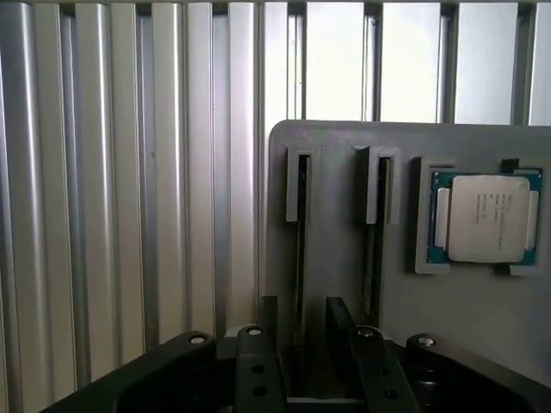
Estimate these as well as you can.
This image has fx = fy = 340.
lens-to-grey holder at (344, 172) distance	0.174 metres
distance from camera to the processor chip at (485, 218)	0.161 metres
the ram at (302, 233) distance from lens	0.165 metres
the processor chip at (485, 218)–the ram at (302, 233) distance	0.088 metres
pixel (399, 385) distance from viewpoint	0.078 metres
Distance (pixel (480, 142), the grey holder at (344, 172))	0.072 metres
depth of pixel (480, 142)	0.172 metres
